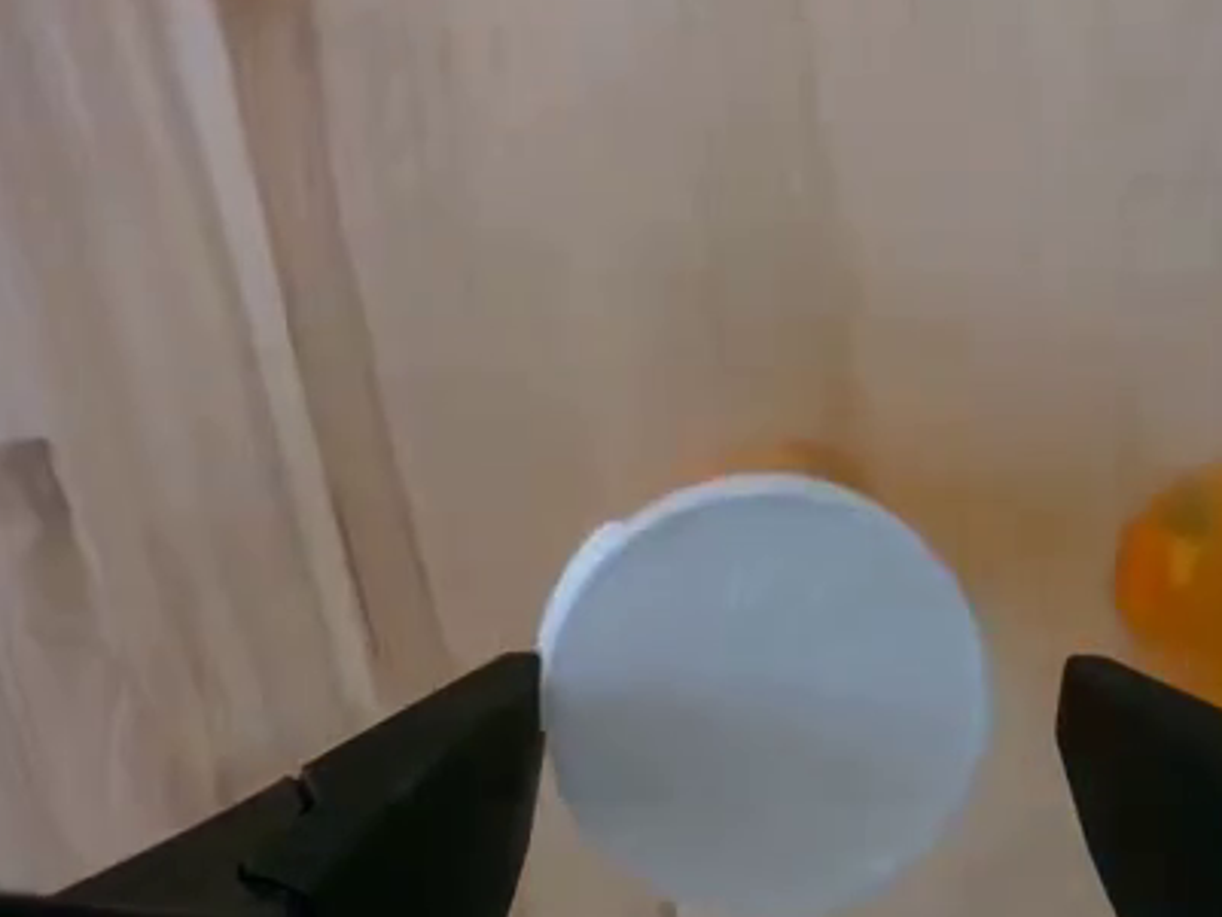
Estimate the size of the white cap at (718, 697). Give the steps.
Real size ≈ 4.5 cm
Edges: (543, 706), (984, 685)
Size in pixels = sqrt((984 - 543)^2 + (706 - 685)^2) = 441 px
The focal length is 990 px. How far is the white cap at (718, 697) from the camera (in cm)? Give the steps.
Depth = focal length * real size / size in pixels = 990 * 4.5 / 441 = 10.1 cm
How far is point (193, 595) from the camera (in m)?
0.168
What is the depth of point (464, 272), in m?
0.158
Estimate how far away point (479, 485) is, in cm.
16.5
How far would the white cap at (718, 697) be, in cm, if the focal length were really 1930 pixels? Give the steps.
Depth = focal length * real size / size in pixels = 1930 * 4.5 / 441 = 19.7 cm
